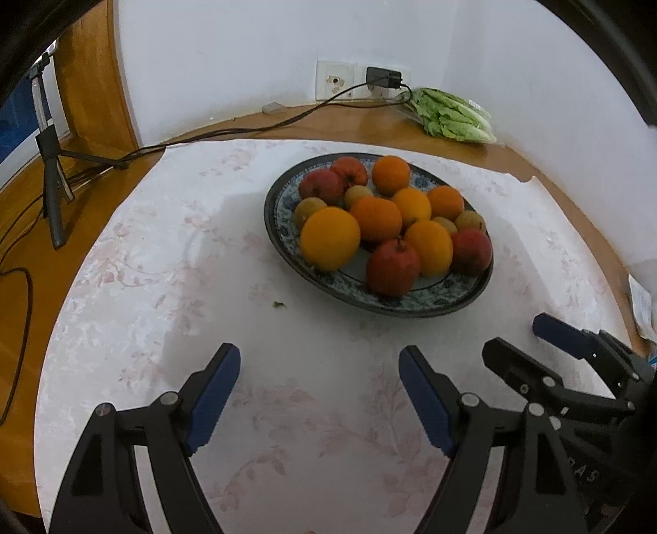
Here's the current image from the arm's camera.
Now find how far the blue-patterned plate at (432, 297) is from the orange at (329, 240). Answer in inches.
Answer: That's roughly 2.8 in.
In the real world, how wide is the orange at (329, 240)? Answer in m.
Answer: Somewhere near 0.032 m.
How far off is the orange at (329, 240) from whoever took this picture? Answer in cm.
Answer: Around 13.2 cm.
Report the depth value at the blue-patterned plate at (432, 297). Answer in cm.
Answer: Around 14.2 cm.
